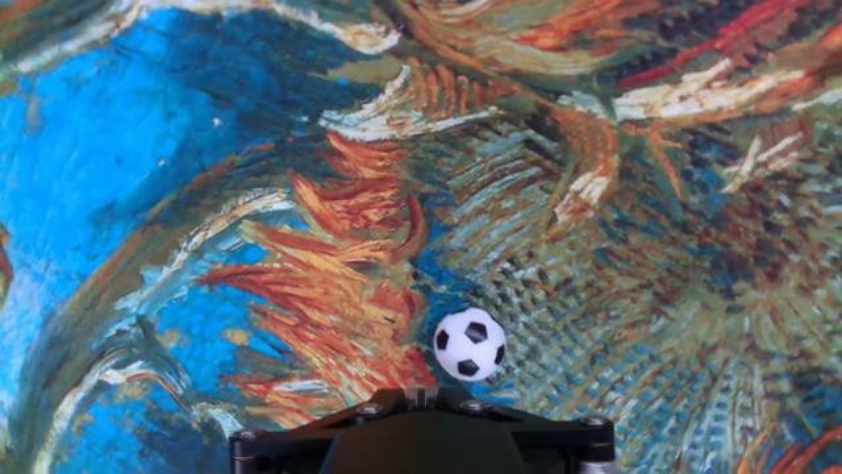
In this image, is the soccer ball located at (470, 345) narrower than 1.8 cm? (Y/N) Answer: N
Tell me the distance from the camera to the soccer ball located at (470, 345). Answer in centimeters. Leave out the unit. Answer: 27.6
